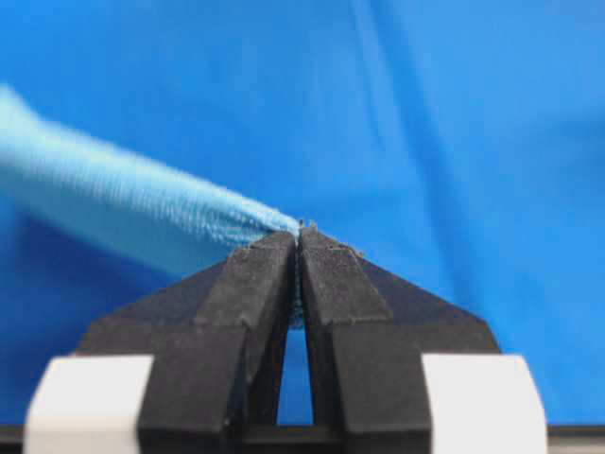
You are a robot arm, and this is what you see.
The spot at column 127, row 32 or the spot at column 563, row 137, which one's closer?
The spot at column 563, row 137
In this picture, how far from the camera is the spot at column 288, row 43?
38.1 centimeters
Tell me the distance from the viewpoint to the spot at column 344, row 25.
38.0 centimeters
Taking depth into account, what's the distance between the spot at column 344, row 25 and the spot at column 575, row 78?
14.1 centimeters
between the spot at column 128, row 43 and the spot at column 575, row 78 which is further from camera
The spot at column 128, row 43
